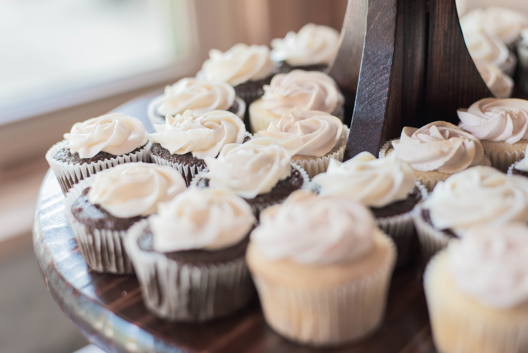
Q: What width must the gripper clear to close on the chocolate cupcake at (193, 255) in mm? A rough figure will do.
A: 67
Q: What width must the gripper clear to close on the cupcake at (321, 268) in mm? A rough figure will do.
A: 67
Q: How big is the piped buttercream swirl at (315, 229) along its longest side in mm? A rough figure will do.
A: 57
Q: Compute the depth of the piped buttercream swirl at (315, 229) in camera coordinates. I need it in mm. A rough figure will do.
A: 324
